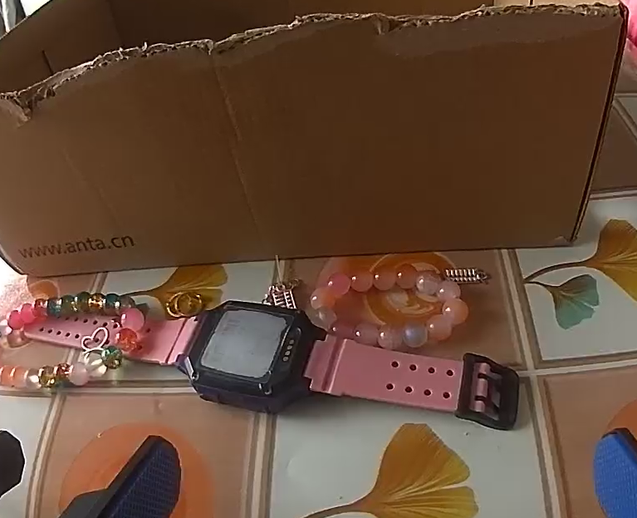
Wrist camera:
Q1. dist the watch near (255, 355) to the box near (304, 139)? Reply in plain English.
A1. 8.0 cm

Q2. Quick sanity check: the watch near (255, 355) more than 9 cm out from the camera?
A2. yes

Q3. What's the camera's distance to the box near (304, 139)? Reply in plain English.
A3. Its depth is about 18.3 cm.

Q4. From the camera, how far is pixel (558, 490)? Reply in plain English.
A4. It's about 14.1 cm away.

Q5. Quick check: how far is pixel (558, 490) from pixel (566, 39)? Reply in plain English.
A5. Estimated: 14.9 cm.

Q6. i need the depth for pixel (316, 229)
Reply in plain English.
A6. The camera is 21.8 cm from pixel (316, 229).

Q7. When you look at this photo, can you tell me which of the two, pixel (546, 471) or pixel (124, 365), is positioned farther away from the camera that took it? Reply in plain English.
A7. Pixel (124, 365), I'd say.

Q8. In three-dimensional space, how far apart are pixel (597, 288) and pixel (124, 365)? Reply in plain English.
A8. Close to 20.7 cm.

